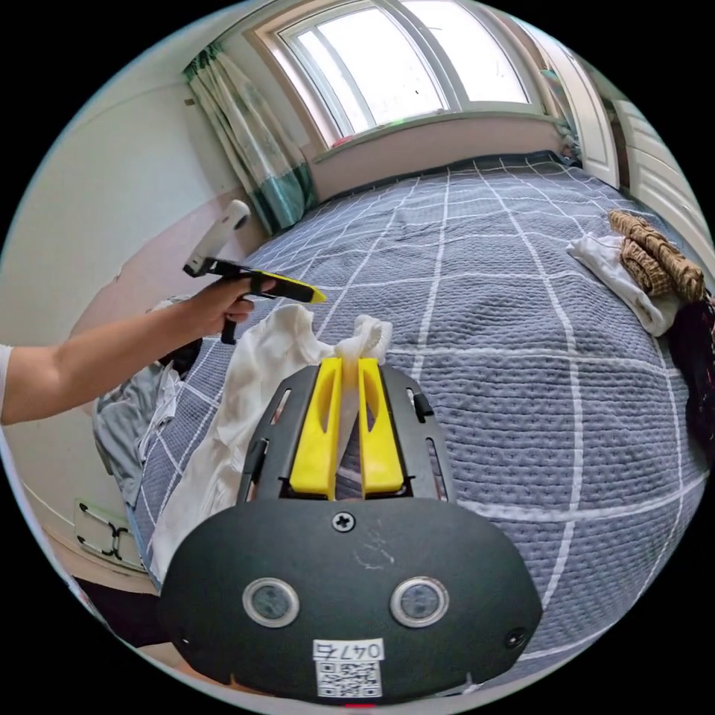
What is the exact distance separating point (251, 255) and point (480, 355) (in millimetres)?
1530

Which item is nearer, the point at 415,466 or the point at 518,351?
the point at 415,466

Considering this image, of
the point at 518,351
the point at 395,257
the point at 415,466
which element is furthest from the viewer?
the point at 395,257

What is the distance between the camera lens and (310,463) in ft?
0.212

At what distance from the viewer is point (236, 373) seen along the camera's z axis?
0.306 meters

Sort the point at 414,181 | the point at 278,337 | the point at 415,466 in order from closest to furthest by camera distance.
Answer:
the point at 415,466
the point at 278,337
the point at 414,181

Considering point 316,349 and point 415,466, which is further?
point 316,349

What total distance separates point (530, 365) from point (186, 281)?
1552mm

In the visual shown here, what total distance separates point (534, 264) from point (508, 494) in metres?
0.333

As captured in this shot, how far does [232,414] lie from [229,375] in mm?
72

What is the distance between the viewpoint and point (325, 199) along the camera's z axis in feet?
4.190

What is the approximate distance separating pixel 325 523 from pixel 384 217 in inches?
31.14

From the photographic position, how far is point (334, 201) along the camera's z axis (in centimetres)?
124.7

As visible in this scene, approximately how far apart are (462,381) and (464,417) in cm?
3.8

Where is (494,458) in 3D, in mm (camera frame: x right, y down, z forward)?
(114, 83, 143)

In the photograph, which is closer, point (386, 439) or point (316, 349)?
point (386, 439)

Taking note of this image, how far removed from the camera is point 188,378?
0.431m

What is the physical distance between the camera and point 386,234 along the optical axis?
50.7 cm

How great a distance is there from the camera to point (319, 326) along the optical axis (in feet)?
1.155

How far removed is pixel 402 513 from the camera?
46mm

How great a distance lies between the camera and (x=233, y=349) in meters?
0.414

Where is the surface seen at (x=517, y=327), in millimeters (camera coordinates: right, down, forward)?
(184, -39, 201)

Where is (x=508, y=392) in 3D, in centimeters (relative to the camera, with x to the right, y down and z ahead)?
(14.3, 3.0, 17.0)
